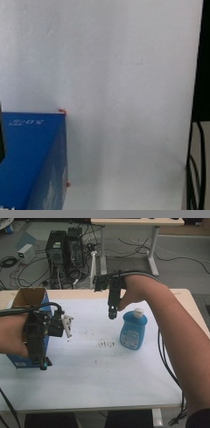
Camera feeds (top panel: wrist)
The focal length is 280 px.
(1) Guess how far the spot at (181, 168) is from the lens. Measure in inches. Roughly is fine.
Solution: Approx. 14 inches.
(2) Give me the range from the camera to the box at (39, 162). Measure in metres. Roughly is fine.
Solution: Approx. 0.22 metres.
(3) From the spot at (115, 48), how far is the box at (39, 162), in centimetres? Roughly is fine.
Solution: Approx. 15 centimetres.
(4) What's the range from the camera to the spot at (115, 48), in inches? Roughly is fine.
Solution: Approx. 12 inches.
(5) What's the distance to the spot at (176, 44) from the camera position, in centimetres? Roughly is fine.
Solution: Approx. 30 centimetres.
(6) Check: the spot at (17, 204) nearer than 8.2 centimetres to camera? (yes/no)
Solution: No.
